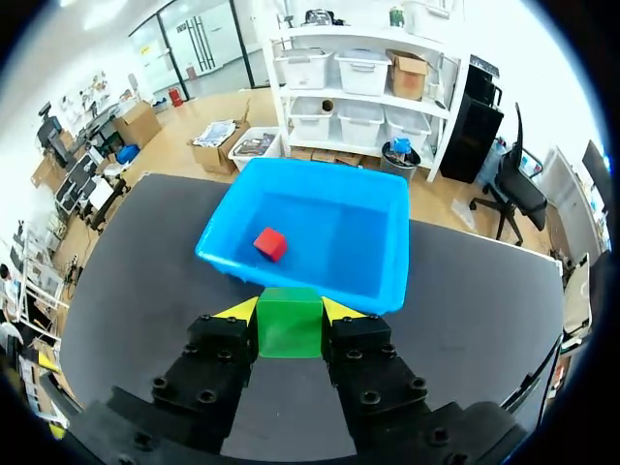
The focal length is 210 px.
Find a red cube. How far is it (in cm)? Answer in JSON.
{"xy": [269, 242], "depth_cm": 25.2}
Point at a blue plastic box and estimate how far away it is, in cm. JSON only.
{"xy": [341, 217], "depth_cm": 29.3}
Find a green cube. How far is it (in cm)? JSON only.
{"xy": [289, 312], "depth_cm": 9.5}
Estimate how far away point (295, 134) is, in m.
1.40
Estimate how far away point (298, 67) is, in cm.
88.7
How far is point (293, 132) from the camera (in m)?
1.41
